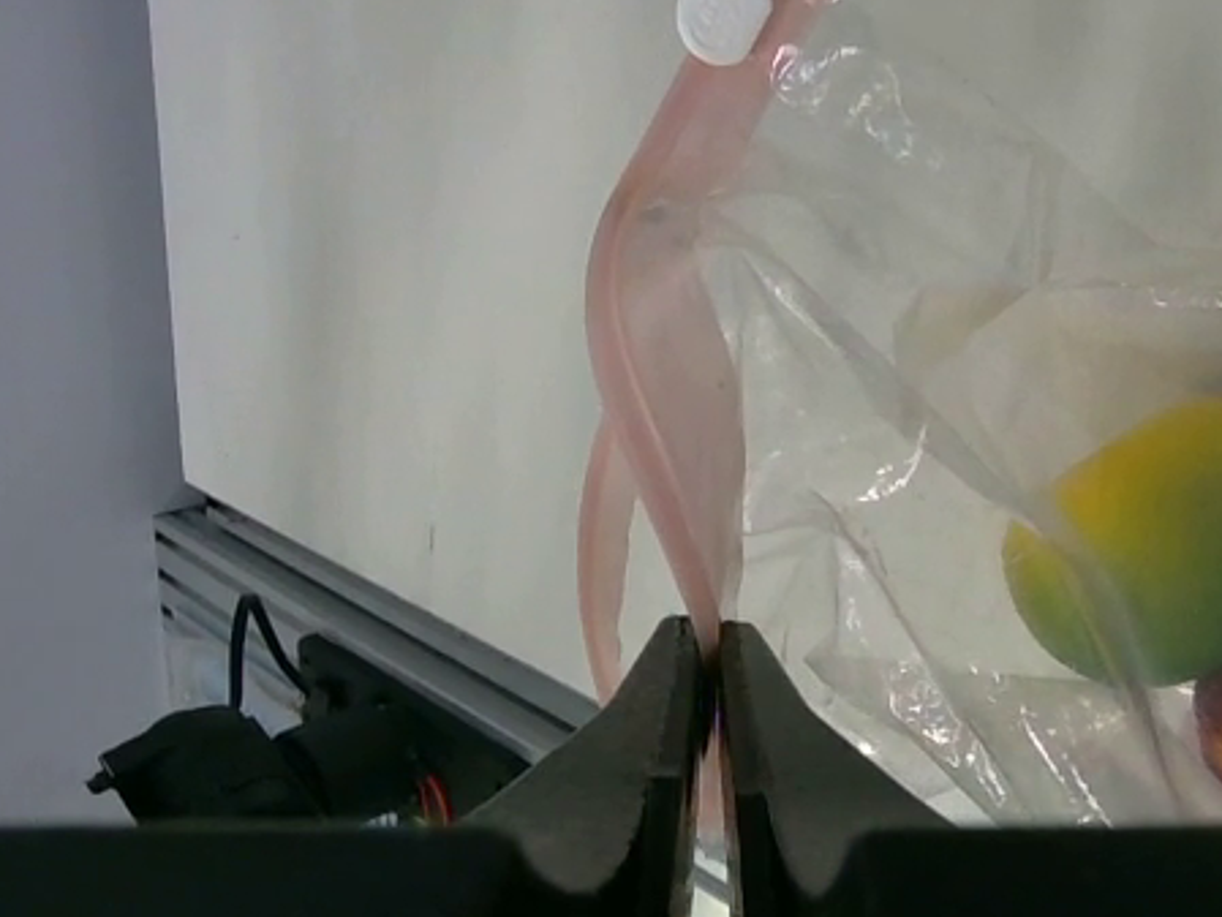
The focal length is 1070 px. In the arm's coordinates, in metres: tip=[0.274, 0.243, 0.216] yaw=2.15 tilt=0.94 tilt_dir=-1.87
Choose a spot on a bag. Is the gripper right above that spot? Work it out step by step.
Bag: pixel (983, 442)
Going straight down, the gripper lands at: (1151, 472)
Error right in the picture ≈ -0.058 m
Error up in the picture ≈ 0.001 m
Picture right, in the arm's axes = (cos(yaw), sin(yaw)) = (cos(2.15), sin(2.15)) = (-0.547, 0.837)
Picture up, in the arm's axes = (-sin(yaw), cos(yaw)) = (-0.837, -0.547)
Move = error right × picture right + error up × picture up = -0.058 × (-0.547, 0.837) + 0.001 × (-0.837, -0.547) = (0.031, -0.049) m
Target = tip + move = (0.274, 0.243) + (0.031, -0.049) = (0.305, 0.194) m
Distance to move = √(0.031² + (-0.049)²) = 0.058 m
Lined up (within 0.02 m)? 0.058 ≥ 0.02, so no
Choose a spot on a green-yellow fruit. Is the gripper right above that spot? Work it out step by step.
Green-yellow fruit: pixel (1201, 515)
Going straight down, the gripper lands at: (1151, 472)
Error right in the picture ≈ 0.014 m
Error up in the picture ≈ -0.009 m
Picture right, in the arm's axes = (cos(yaw), sin(yaw)) = (cos(2.15), sin(2.15)) = (-0.547, 0.837)
Picture up, in the arm's axes = (-sin(yaw), cos(yaw)) = (-0.837, -0.547)
Move = error right × picture right + error up × picture up = 0.014 × (-0.547, 0.837) + (-0.009) × (-0.837, -0.547) = (0.000, 0.017) m
Target = tip + move = (0.274, 0.243) + (0.000, 0.017) = (0.274, 0.260) m
Distance to move = √(0.000² + 0.017²) = 0.017 m
Lined up (within 0.02 m)? 0.017 < 0.02, so yes
